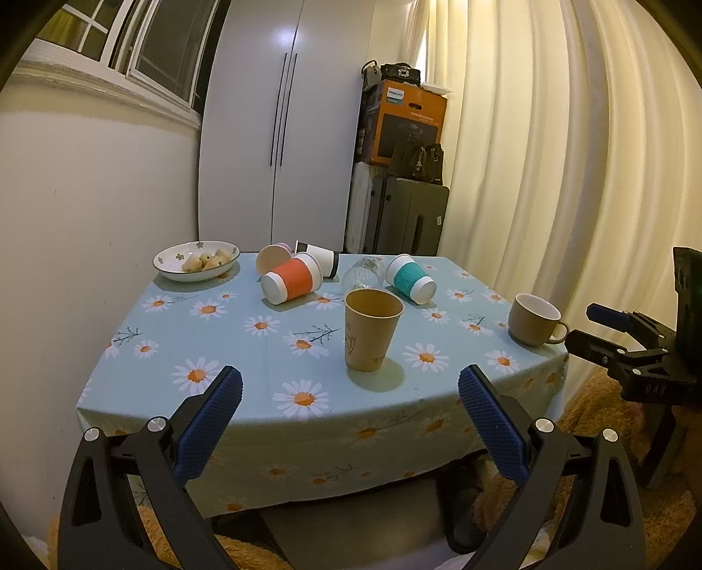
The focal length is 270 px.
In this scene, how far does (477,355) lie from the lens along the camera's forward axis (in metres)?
0.388

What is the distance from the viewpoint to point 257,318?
41.1cm

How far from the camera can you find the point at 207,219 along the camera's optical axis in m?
1.554

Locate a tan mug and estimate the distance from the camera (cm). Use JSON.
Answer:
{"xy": [535, 318], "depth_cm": 38.7}

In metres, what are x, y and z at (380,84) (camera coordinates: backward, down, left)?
(-1.252, -1.246, -0.160)

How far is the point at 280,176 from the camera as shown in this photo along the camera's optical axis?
1.583 metres

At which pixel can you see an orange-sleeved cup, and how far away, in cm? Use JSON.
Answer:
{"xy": [291, 280], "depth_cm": 44.2}

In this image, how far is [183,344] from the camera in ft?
1.044

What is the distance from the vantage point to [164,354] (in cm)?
29.4

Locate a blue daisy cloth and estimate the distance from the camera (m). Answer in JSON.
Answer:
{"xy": [245, 346], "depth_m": 0.344}

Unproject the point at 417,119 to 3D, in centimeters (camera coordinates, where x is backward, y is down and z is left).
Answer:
(-135.7, -104.9, -39.0)

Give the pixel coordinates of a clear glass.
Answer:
(362, 272)

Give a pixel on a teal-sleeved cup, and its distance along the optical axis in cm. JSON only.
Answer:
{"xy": [410, 278], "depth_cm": 51.1}

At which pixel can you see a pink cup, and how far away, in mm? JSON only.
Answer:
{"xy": [272, 256], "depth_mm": 511}

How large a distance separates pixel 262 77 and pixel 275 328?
5.584ft

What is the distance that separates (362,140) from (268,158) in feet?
2.022

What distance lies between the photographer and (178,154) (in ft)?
3.485

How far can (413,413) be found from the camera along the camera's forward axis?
0.302 m

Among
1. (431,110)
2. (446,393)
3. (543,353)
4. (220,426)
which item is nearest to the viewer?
(220,426)

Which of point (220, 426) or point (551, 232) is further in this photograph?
point (551, 232)

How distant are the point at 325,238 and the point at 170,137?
1226 millimetres

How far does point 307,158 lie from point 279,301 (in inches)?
57.17

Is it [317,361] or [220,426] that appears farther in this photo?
[317,361]
